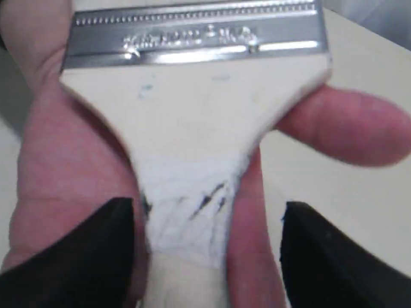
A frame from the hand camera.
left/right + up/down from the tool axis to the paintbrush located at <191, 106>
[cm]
left 0.5 cm, up 3.7 cm

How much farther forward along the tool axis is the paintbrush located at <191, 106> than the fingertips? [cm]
1.0 cm

